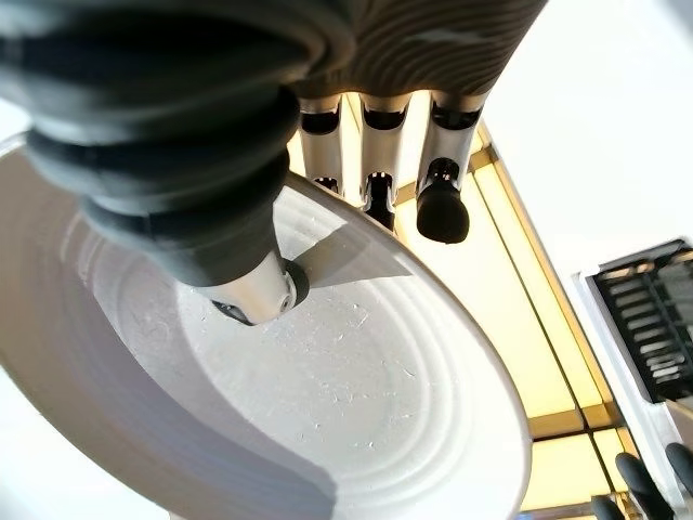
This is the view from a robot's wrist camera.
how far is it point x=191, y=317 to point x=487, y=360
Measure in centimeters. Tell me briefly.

Point x=487, y=360 lies at a distance from point x=191, y=317 of about 14.1 cm.

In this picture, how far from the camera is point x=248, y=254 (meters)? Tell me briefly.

The camera is separated from point x=248, y=254 by 0.084 m.

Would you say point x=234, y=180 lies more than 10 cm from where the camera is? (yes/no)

no

